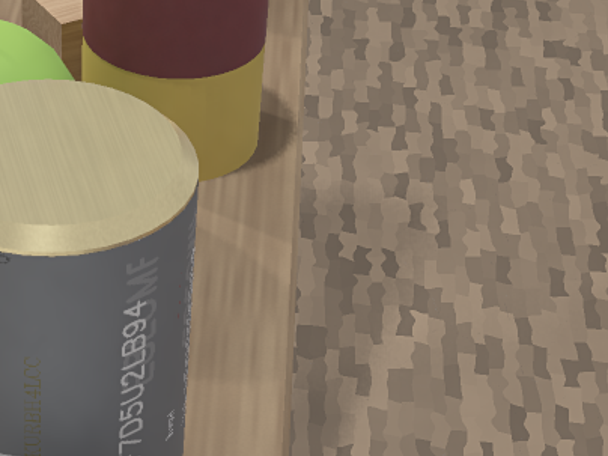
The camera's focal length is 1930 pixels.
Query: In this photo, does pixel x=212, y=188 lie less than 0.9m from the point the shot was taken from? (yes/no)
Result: yes
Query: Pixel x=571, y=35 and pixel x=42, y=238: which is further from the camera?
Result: pixel x=571, y=35
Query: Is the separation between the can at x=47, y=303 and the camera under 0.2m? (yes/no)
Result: no
